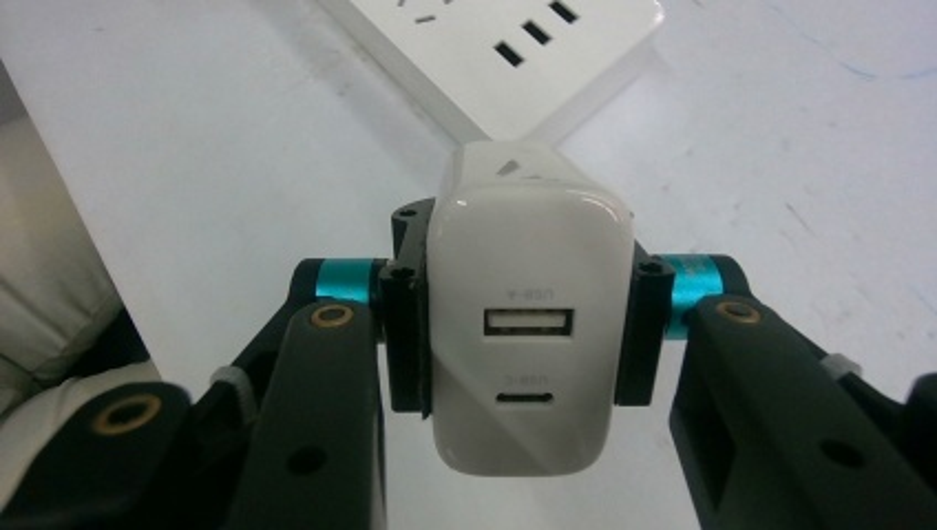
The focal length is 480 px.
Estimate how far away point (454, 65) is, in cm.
17.8
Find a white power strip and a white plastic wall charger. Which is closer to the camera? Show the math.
White power strip: at (509, 65), depth ~ 17.7 cm
White plastic wall charger: at (531, 237), depth ~ 7.9 cm
Comparison: 7.9 < 17.7
Answer: white plastic wall charger
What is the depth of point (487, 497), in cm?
16.8
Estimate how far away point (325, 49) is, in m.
0.219
